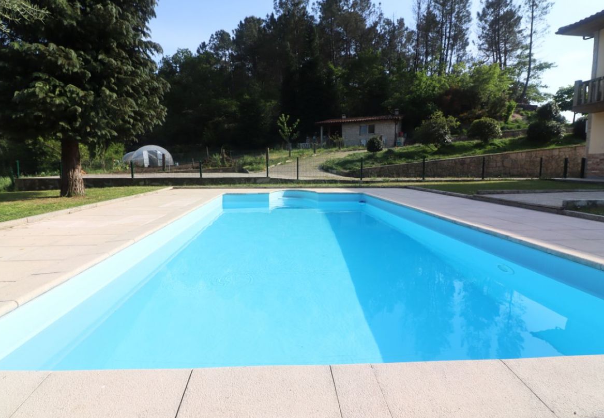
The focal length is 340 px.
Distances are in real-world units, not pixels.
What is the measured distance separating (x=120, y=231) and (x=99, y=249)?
1290mm

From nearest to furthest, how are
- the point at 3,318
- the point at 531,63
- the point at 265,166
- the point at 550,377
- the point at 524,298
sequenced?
the point at 550,377 < the point at 3,318 < the point at 524,298 < the point at 265,166 < the point at 531,63

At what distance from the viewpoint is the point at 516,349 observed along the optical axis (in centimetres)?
298

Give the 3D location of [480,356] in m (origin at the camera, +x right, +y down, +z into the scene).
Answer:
(1.50, 1.25, 2.90)

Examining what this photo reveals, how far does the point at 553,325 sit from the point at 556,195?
7.93 metres

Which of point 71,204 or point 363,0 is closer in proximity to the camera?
point 71,204

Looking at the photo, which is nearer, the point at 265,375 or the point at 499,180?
the point at 265,375

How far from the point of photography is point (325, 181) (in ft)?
54.3

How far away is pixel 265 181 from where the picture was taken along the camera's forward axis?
16.6 meters

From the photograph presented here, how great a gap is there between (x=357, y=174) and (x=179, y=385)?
1737 centimetres

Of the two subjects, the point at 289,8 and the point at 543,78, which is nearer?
the point at 543,78

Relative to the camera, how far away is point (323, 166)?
20876mm

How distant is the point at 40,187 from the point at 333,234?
50.5 ft

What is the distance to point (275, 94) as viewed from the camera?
42.9 meters

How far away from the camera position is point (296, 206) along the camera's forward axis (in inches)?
468

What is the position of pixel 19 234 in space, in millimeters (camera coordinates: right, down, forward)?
(-4638, 413, 5461)

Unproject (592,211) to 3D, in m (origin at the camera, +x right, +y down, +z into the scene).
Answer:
(5.88, 0.04, 6.98)

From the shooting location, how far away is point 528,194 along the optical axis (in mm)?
9816

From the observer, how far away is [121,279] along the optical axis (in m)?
4.29

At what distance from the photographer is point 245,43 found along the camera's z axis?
49811 mm

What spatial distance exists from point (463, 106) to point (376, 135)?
778 cm

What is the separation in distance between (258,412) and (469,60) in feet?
158

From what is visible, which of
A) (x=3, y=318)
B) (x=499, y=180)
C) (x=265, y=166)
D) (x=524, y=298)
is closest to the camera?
(x=3, y=318)
